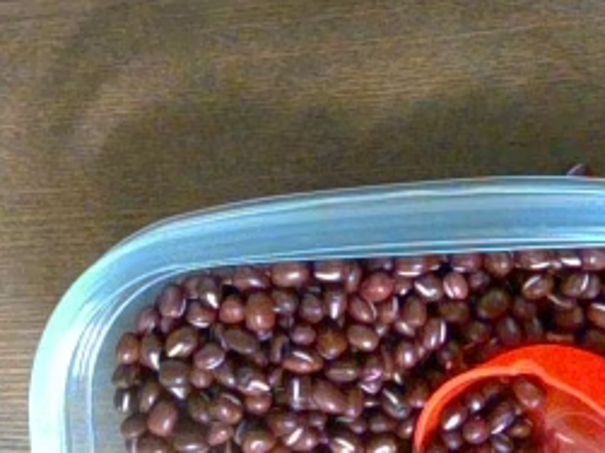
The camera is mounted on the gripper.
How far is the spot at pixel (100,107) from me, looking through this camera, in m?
0.235 m
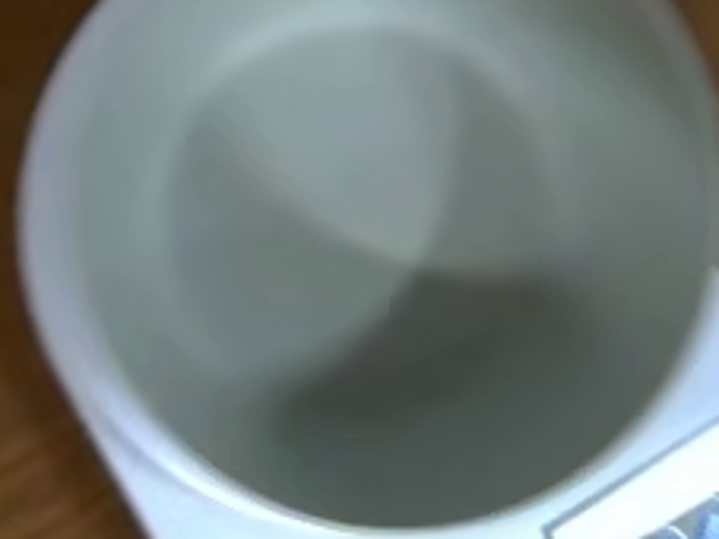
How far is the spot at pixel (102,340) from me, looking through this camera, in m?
0.166 m
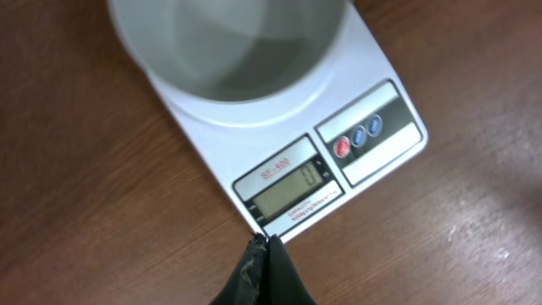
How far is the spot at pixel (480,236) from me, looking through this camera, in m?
0.230 m
